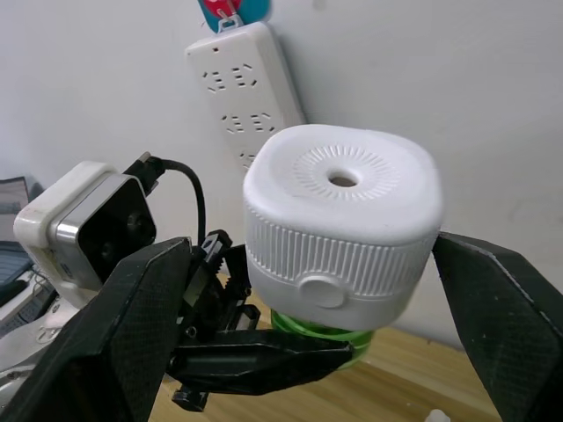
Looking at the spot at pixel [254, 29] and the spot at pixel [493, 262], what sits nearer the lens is the spot at pixel [493, 262].
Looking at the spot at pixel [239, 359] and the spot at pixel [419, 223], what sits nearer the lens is the spot at pixel [419, 223].
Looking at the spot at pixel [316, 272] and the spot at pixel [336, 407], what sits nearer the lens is the spot at pixel [316, 272].
